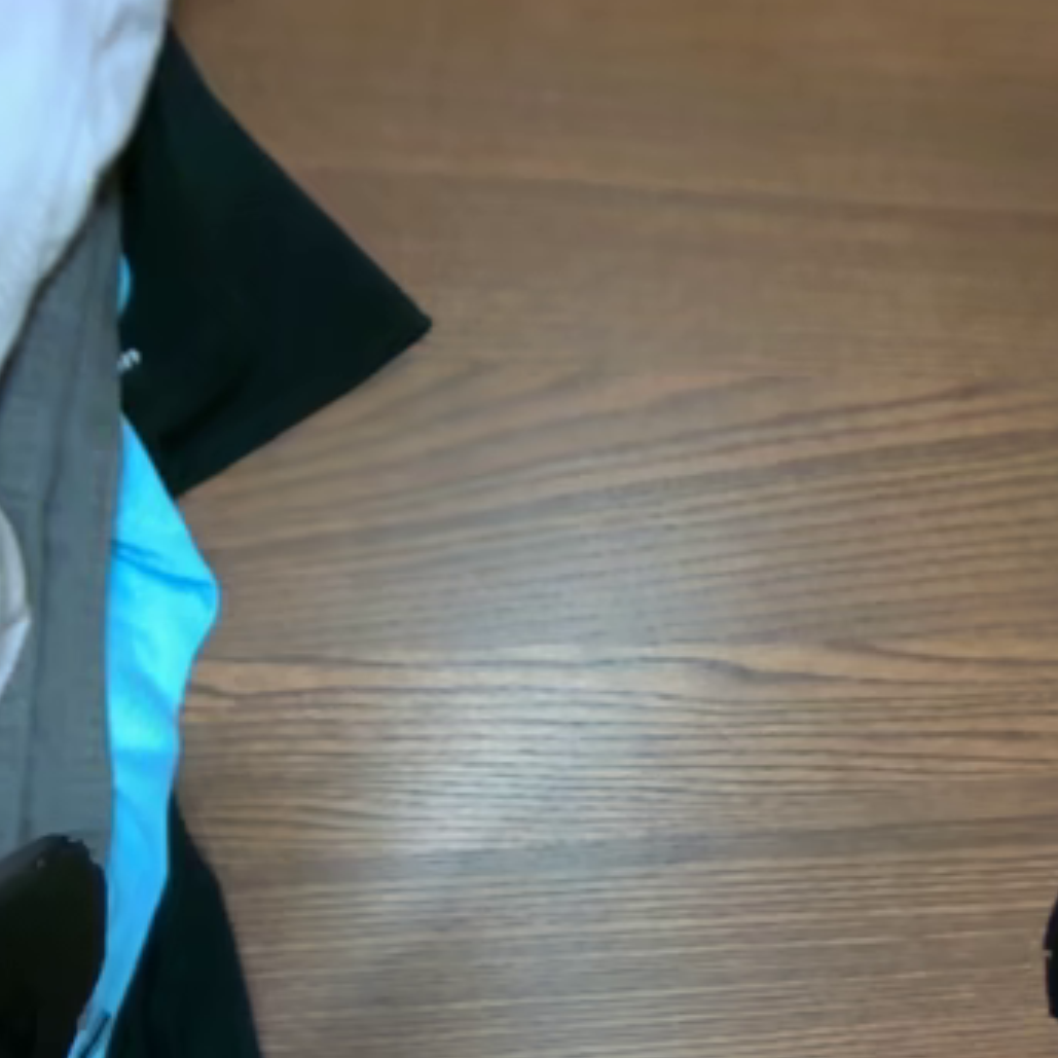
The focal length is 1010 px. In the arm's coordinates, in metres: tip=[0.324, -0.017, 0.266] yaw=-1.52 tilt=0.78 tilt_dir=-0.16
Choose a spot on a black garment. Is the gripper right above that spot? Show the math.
Black garment: at (266, 319)
Where the gripper would land: (414, 859)
Error right in the image ≈ -0.070 m
Error up in the image ≈ 0.202 m
Image right, in the arm's axes = (cos(yaw), sin(yaw)) = (cos(-1.52), sin(-1.52)) = (0.051, -0.999)
Image up, in the arm's axes = (-sin(yaw), cos(yaw)) = (0.999, 0.051)
Move = error right × image right + error up × image up = -0.070 × (0.051, -0.999) + 0.202 × (0.999, 0.051) = (0.198, 0.080) m
Target = tip + move = (0.324, -0.017) + (0.198, 0.080) = (0.522, 0.063) m
Distance to move = √(0.198² + 0.080²) = 0.214 m
Lined up (within 0.02 m)? 0.214 ≥ 0.02, so no
